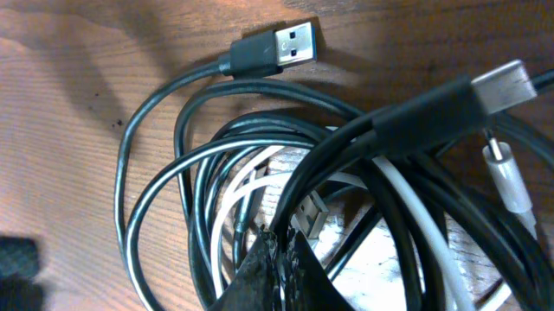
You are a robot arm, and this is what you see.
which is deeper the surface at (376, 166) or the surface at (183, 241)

the surface at (183, 241)

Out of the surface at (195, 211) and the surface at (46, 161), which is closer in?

the surface at (195, 211)

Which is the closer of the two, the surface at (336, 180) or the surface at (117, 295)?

the surface at (336, 180)

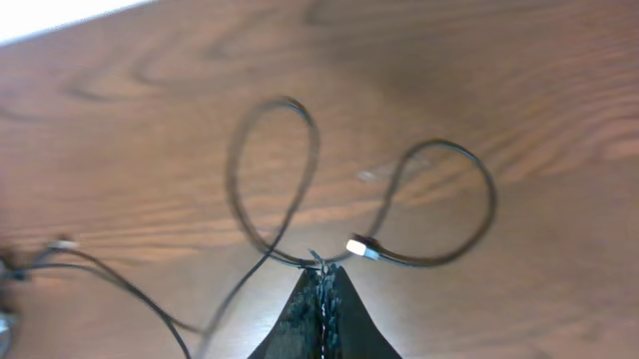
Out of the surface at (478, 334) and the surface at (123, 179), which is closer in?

the surface at (478, 334)

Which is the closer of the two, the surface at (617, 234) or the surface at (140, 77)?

the surface at (617, 234)

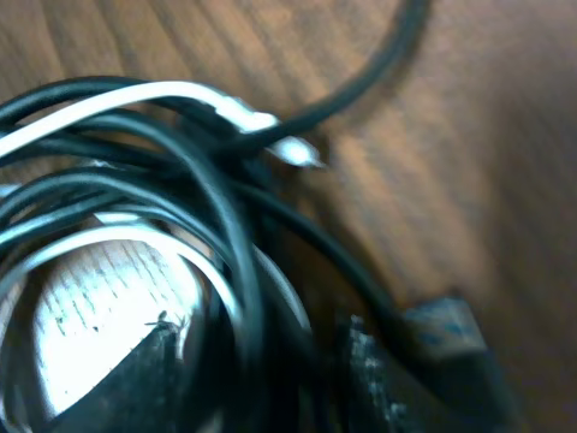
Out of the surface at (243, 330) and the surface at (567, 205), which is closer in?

the surface at (243, 330)

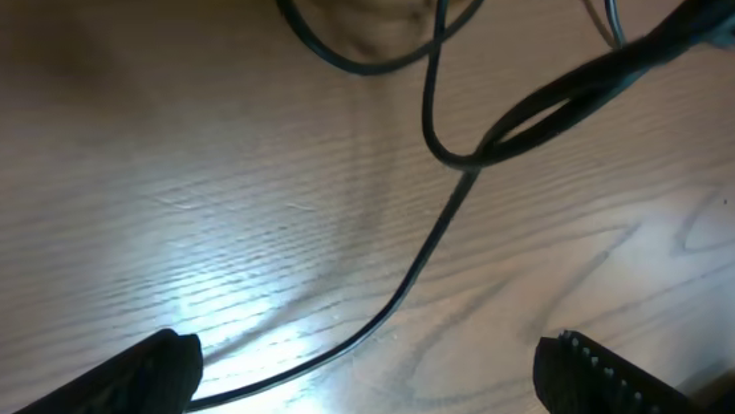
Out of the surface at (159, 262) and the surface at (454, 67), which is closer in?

the surface at (159, 262)

